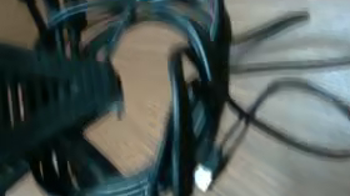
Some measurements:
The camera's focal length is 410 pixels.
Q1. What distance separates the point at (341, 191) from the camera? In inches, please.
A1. 8.5 in

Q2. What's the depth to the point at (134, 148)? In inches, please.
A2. 15.2 in

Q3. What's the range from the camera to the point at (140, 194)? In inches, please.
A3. 5.1 in

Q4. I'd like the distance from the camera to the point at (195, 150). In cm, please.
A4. 12.2 cm

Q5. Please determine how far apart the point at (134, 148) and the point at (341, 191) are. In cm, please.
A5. 21.5 cm

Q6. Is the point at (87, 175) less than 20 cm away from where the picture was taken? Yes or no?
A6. Yes

